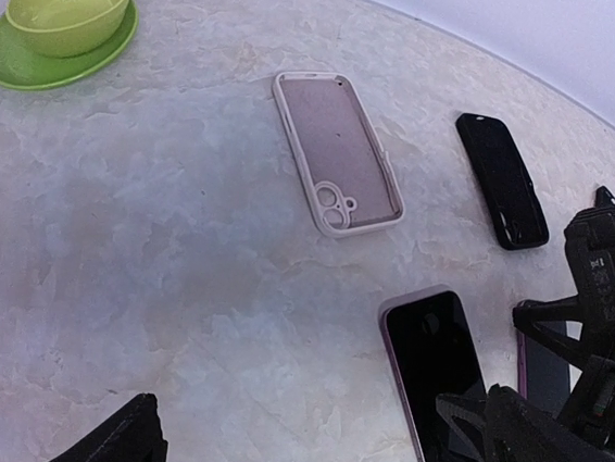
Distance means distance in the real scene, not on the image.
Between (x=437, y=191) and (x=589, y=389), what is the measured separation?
22.1 centimetres

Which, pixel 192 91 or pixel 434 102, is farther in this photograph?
pixel 434 102

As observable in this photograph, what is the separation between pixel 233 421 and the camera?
0.21 metres

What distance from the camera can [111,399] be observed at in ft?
0.64

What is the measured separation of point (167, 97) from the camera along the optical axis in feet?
0.92

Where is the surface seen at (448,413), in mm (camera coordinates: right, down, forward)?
(82, 108, 199)

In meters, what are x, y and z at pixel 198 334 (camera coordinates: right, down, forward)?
(-0.068, 0.064, 0.226)

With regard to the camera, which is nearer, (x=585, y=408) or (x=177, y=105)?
(x=585, y=408)

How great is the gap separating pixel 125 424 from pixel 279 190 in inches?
8.56

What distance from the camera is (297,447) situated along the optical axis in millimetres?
216

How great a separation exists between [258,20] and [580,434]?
1.351 ft

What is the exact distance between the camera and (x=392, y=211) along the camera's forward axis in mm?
301

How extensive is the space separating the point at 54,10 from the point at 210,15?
15.4 centimetres

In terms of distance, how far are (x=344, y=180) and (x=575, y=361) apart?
0.22 meters

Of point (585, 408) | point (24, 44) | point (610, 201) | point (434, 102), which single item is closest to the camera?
point (585, 408)

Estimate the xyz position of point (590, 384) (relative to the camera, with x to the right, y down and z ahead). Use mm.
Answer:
(136, 75, 140)

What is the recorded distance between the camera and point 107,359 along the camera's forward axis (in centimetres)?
20.2

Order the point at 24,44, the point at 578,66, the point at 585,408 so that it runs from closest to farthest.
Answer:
1. the point at 585,408
2. the point at 24,44
3. the point at 578,66

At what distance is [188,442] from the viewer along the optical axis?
0.20 meters

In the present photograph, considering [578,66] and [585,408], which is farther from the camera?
[578,66]

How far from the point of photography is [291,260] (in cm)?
26.3

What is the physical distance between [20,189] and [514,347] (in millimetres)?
412

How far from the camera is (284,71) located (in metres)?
0.33
